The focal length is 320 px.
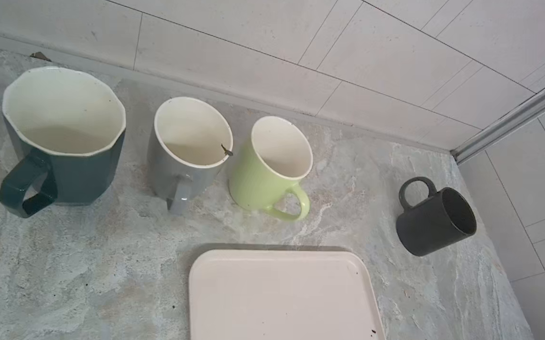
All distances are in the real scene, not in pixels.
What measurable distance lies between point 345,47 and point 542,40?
0.375m

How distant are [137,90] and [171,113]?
14.0 cm

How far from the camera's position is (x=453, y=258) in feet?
1.998

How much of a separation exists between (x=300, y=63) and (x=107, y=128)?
335 millimetres

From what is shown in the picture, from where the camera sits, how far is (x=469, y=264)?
62.3cm

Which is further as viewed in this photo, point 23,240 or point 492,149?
point 492,149

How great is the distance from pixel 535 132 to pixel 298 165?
2.149 feet

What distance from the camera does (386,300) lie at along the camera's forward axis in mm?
475

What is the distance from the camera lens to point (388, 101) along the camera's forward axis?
0.660 meters

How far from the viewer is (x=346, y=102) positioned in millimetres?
641

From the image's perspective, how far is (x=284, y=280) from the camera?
0.407 meters

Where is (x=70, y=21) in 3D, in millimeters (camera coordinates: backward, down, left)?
(-424, -172, 253)

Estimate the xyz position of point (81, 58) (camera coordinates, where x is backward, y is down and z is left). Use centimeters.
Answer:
(-45.3, -13.8, 25.8)

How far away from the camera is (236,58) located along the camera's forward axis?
51.4cm

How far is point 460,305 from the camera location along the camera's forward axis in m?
0.550

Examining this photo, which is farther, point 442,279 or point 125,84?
point 442,279

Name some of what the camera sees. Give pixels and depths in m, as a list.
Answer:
- pale pink rectangular tray (281, 317): 0.380 m

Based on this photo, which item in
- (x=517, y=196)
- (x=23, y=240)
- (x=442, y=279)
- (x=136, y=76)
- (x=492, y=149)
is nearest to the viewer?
(x=23, y=240)
